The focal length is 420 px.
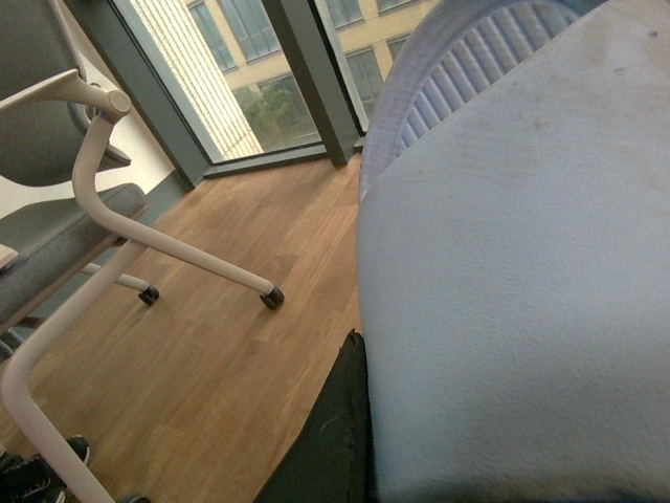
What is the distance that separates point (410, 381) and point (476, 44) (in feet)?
0.284

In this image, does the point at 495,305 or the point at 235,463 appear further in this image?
the point at 235,463

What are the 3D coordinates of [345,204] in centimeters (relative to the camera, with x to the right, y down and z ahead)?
(3.5, -16.4, 130.5)

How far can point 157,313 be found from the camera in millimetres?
1244

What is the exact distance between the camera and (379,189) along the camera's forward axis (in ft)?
0.290

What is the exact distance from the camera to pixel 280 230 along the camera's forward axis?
4.369ft

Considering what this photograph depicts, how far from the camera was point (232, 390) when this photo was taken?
0.857 metres

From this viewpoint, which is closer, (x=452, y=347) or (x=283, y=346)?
(x=452, y=347)

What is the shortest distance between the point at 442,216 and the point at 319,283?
96.5 cm

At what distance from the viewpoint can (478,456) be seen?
61mm

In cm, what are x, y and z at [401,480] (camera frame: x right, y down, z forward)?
(1.0, 3.5, 6.4)

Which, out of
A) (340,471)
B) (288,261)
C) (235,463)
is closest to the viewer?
(340,471)

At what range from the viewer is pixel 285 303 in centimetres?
102.6

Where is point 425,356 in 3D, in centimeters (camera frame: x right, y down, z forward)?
(1.5, 1.6, 6.7)

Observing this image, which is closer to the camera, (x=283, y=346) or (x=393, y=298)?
(x=393, y=298)

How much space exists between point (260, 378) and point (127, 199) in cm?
43.0

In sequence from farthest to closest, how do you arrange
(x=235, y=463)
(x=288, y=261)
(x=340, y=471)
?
(x=288, y=261) > (x=235, y=463) > (x=340, y=471)

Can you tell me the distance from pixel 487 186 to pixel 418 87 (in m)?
0.054

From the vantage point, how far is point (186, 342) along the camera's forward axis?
1065 millimetres

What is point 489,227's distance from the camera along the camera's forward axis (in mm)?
67

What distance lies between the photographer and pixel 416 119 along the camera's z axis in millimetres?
113

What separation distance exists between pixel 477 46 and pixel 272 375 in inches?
31.99
